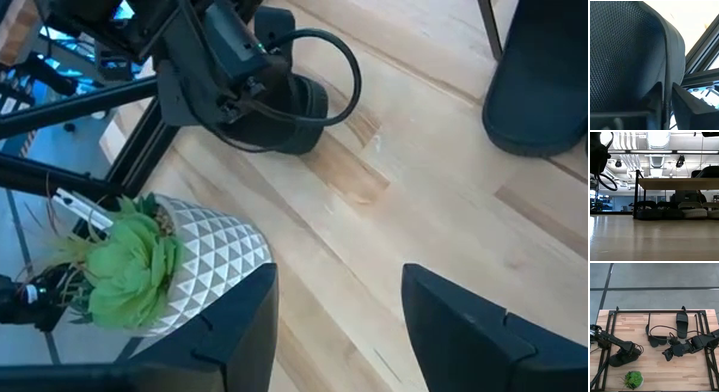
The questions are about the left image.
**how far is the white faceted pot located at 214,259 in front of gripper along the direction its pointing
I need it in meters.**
0.22 meters.

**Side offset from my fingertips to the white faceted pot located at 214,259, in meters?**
Left by 0.10 meters.

